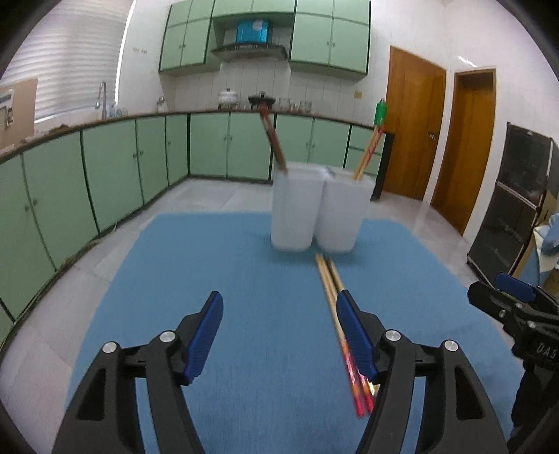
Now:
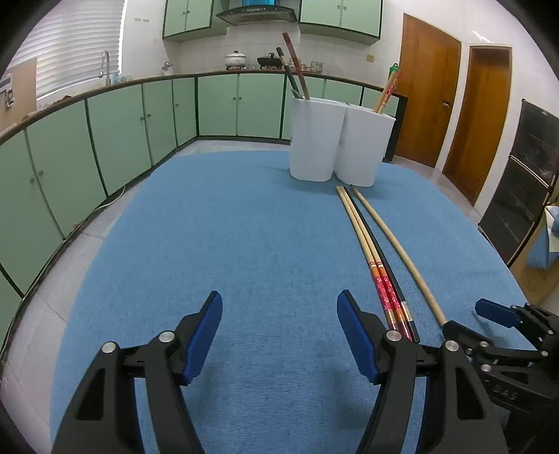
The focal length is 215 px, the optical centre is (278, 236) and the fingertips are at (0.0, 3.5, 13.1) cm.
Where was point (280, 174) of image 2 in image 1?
[261, 240]
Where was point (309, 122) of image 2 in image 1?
[289, 195]
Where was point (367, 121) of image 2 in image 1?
[345, 192]
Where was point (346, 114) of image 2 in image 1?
[324, 185]
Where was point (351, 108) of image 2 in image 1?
[330, 180]
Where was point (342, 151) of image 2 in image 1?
[322, 221]
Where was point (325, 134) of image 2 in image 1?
[304, 206]
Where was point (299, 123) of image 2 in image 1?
[280, 194]
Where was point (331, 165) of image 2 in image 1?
[311, 234]
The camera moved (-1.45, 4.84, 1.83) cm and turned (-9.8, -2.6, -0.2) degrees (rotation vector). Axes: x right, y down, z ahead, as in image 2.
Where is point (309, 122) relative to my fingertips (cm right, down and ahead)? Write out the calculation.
In image 1: (289, 195)
Lens distortion: too large to triangulate
Depth: about 25.1 cm
Right of the camera: about 4.0 cm
Down from the camera: about -15.1 cm
From the fingertips = (right, down, depth) - fingertips = (4.0, -15.1, 25.1) - (0.0, 3.5, 13.1) = (4.0, -18.6, 12.0) cm
Between the fingers? no
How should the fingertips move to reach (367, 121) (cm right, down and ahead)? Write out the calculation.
In image 1: (345, 192)
Lens distortion: too large to triangulate
Depth: about 24.2 cm
Right of the camera: about 12.0 cm
Down from the camera: about -15.6 cm
From the fingertips = (right, down, depth) - fingertips = (12.0, -15.6, 24.2) - (0.0, 3.5, 13.1) = (12.0, -19.1, 11.1) cm
Between the fingers? no
